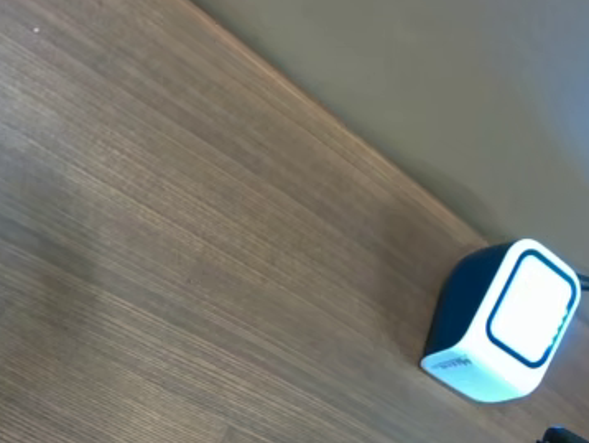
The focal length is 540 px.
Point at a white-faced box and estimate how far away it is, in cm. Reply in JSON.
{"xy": [507, 303], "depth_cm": 42.5}
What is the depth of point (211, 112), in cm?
43.1
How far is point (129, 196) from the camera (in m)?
0.382
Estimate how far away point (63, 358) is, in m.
0.336
